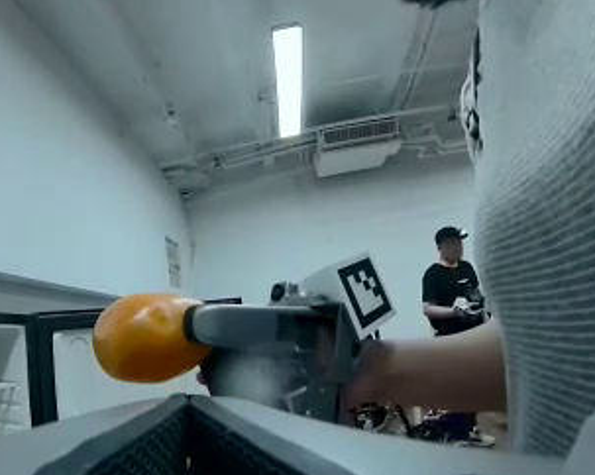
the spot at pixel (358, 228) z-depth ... 3.67 m.
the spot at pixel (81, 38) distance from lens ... 1.47 m.
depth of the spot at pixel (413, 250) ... 3.63 m.
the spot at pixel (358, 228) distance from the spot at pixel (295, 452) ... 3.67 m.
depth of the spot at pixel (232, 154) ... 3.30 m.
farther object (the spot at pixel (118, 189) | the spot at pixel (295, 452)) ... The spot at pixel (118, 189).
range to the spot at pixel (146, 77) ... 1.86 m.
